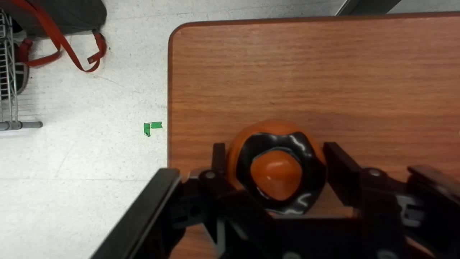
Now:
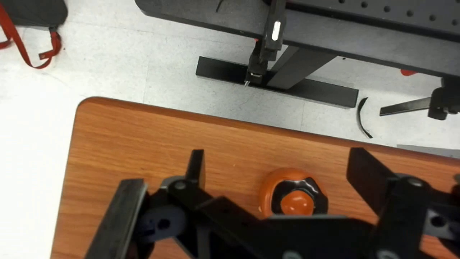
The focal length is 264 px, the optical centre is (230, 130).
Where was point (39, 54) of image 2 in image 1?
[88, 59]
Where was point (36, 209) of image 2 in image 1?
[111, 210]
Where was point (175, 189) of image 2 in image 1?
on the gripper
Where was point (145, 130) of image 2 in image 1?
[267, 49]
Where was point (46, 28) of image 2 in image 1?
[90, 32]
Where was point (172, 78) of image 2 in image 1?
hidden
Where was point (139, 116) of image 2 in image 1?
[256, 30]
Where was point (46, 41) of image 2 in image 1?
[91, 44]
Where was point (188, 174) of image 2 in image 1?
on the gripper
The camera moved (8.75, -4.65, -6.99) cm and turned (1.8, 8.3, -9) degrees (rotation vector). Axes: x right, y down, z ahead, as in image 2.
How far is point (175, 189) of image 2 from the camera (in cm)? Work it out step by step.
Same point in image 1: it moves with the camera, so can't triangulate
Depth by eye ≈ 11.1 cm
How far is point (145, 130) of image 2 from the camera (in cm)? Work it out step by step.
Same point in image 1: (267, 49)
Lens distortion: small
Without the rotation = (267, 49) rotated by (-1.8, -8.3, 9) degrees = (240, 63)
Shift in x = 240 − 145 = 95 px
Pixels from centre = 240 − 230 = 10 px
Depth = (focal length × move right − pixels from centre × move ahead) / shift = (264 × 8.75 − 10 × (-6.99)) / 95 = (2310 − (-69.9)) / 95 = 2379.9 / 95 = 25.1 cm
